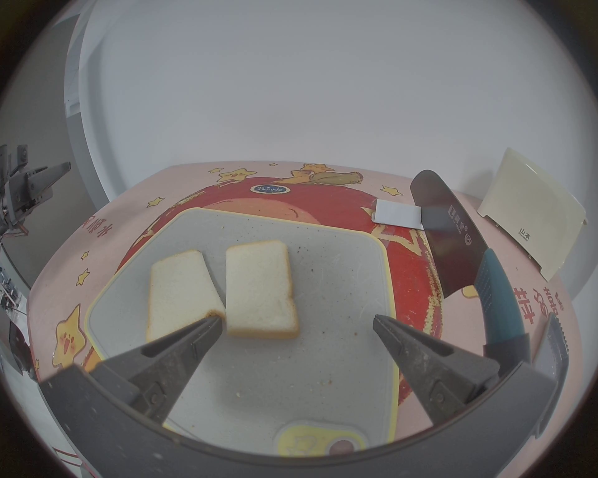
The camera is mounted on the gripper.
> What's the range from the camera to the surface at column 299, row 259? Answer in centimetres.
14.2cm.
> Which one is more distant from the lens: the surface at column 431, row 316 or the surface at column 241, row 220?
The surface at column 241, row 220.
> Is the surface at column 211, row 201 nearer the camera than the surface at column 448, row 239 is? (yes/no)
No.
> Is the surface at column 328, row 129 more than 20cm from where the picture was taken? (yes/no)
Yes.
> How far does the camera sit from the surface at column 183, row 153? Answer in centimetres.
42.3cm.
